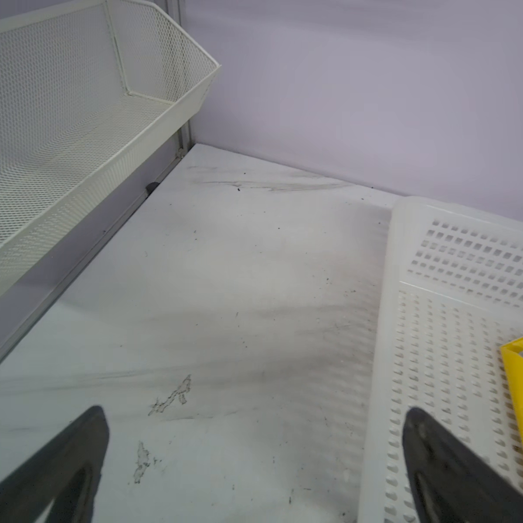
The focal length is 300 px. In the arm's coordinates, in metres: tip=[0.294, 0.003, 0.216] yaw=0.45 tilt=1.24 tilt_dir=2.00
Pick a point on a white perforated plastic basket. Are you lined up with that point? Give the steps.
White perforated plastic basket: at (488, 280)
Spot straight below the gripper: (241, 510)
Gap right in the picture ≈ 0.287 m
Gap up in the picture ≈ 0.194 m
Picture right, in the arm's axes = (cos(yaw), sin(yaw)) = (cos(0.45), sin(0.45)) = (0.900, 0.435)
Picture up, in the arm's axes = (-sin(yaw), cos(yaw)) = (-0.435, 0.900)
Move = gap right × picture right + gap up × picture up = 0.287 × (0.900, 0.435) + 0.194 × (-0.435, 0.900) = (0.174, 0.299) m
Target = tip + move = (0.294, 0.003) + (0.174, 0.299) = (0.468, 0.302) m
Length of the move = √(0.174² + 0.299²) = 0.346 m
Lined up (within 0.02 m)? 0.346 ≥ 0.02, so no
